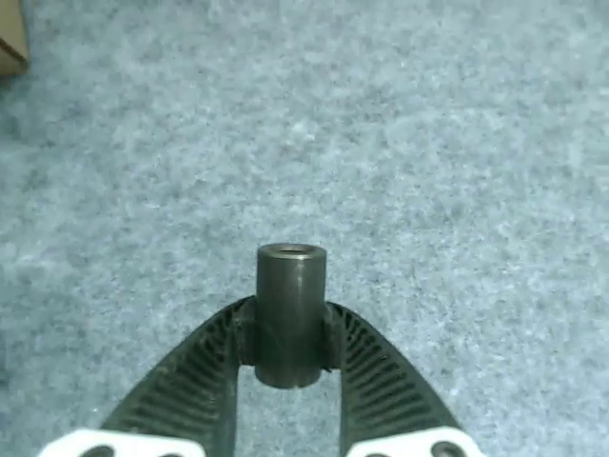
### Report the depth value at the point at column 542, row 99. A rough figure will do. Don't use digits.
Sixteen centimetres.

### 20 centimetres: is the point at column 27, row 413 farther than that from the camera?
No.

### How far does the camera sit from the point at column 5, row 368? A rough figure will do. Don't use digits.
Fifteen centimetres.

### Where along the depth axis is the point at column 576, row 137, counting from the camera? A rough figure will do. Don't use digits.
Sixteen centimetres.

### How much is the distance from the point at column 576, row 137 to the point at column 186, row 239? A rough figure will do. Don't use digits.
Fifteen centimetres.

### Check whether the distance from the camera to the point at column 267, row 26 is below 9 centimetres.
No.

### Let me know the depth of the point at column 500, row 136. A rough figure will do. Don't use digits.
Sixteen centimetres.

